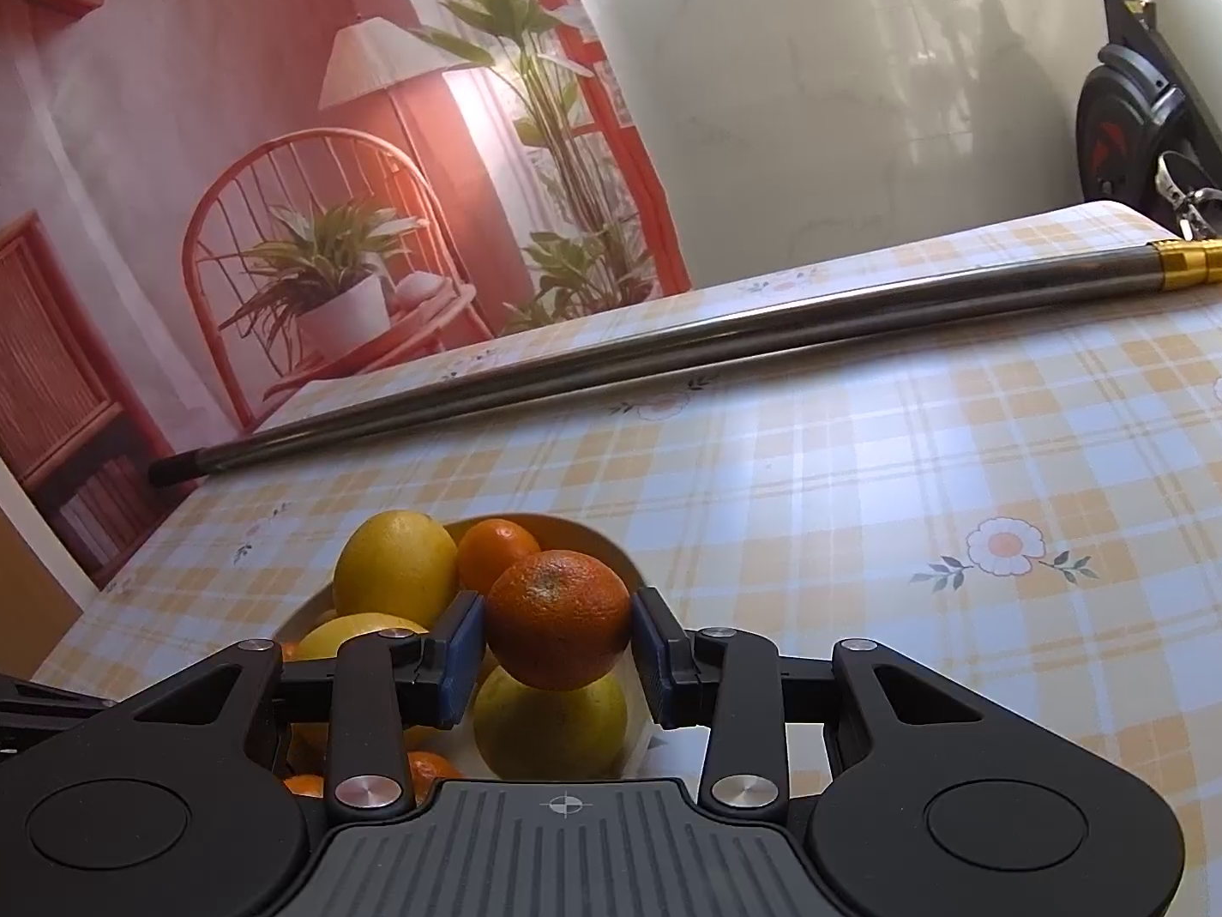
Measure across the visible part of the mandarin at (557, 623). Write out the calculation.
True size ≈ 3.1 cm
Edge pixels: (557, 551), (557, 690)
Size in pixels = 690 − 551 = 139 px
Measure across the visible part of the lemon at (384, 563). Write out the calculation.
True size ≈ 5.0 cm
Edge pixels: (339, 559), (457, 572)
Size in pixels = √((457 − 339)² + (572 − 559)²) = 119 px
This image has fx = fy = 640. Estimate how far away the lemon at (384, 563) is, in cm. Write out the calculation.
Depth = focal length × true size ÷ size in pixels = 640 × 5.0 ÷ 119 = 26.9 cm
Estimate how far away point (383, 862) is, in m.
0.047
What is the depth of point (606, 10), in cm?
113.9
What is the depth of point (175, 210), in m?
0.693
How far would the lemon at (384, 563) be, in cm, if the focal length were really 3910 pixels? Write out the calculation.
Depth = focal length × true size ÷ size in pixels = 3910 × 5.0 ÷ 119 = 164.3 cm
